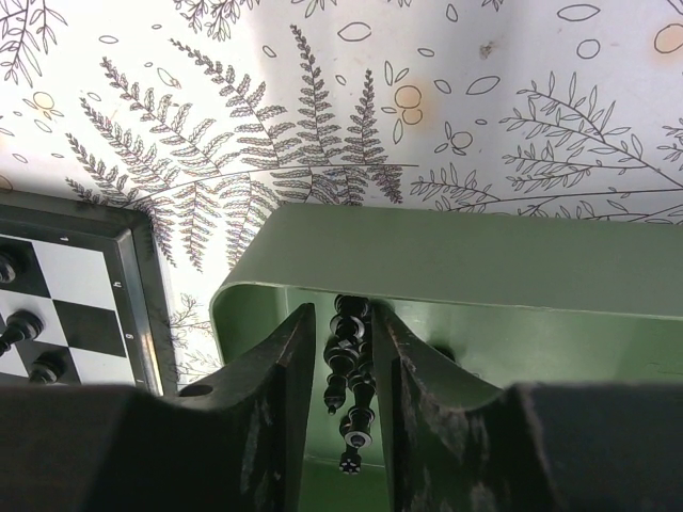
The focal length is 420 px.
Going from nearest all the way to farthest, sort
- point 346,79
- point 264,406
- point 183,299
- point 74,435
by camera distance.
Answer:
point 74,435
point 264,406
point 346,79
point 183,299

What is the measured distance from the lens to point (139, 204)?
0.589 ft

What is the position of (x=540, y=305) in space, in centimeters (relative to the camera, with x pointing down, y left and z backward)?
(1.2, -5.1, -10.8)

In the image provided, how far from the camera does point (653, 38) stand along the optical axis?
4.85 inches

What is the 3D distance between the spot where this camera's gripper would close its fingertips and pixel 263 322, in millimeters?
41

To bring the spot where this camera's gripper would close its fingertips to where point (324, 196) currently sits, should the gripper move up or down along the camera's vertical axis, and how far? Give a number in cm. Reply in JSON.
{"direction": "up", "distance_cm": 4.5}

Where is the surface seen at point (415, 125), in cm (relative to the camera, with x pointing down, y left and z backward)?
(-4.7, -2.4, -14.6)

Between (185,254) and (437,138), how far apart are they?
0.121 meters

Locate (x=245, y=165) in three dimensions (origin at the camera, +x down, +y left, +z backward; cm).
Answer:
(-3.7, 3.9, -16.3)

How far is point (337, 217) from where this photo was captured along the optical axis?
15.3 centimetres

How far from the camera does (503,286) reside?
0.116 meters

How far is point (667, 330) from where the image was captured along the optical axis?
17.5 centimetres

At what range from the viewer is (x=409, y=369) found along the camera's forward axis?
87mm

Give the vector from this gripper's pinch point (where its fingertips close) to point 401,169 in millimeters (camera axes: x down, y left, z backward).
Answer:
(-53, -23, -6)

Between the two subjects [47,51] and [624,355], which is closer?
[47,51]

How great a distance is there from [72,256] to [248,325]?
0.089m

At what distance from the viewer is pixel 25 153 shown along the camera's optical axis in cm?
17.3

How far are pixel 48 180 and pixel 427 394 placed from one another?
7.42 inches

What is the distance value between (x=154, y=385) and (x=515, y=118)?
0.699 ft

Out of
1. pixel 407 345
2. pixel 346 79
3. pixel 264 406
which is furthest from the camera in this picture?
pixel 346 79

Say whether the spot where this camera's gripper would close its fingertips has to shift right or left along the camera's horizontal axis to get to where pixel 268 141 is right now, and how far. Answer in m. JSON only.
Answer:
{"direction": "left", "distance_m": 0.027}

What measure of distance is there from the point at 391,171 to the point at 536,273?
0.210 ft

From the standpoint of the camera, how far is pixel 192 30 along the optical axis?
13.9 cm

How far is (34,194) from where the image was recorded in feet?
0.593

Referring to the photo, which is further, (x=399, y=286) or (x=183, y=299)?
(x=183, y=299)

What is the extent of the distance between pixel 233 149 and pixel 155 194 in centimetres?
4.3

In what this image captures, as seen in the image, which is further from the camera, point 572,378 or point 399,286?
point 572,378
